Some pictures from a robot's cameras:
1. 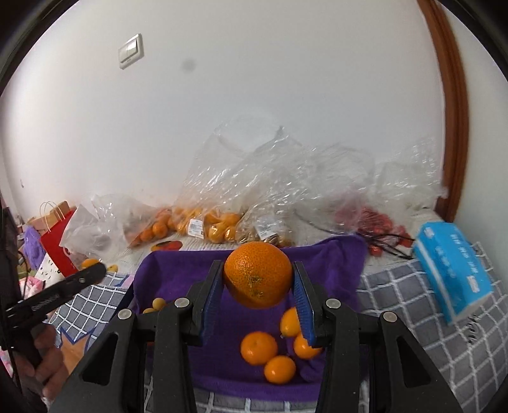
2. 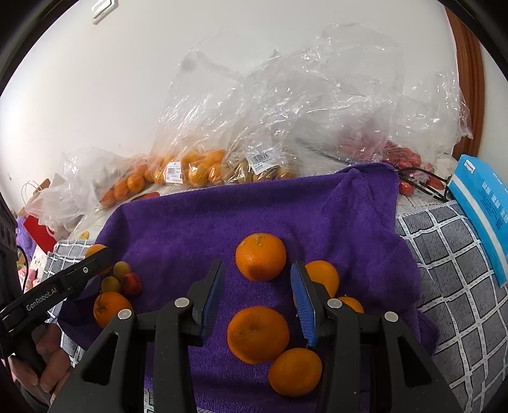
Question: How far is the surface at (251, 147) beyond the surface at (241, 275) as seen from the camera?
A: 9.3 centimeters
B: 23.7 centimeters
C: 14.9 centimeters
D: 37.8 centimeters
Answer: A

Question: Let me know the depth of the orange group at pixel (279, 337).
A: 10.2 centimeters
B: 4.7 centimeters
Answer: A

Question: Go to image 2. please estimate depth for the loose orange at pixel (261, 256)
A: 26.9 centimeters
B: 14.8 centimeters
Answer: B

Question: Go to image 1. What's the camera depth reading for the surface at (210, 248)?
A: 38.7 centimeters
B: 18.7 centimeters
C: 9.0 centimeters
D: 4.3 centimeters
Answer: A

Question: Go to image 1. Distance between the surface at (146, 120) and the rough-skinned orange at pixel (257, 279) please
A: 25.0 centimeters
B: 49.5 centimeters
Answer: B

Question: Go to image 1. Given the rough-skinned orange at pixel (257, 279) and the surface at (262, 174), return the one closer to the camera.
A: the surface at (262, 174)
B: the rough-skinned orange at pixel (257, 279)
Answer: B

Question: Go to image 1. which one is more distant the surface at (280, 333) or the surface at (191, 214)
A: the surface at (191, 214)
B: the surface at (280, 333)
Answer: A

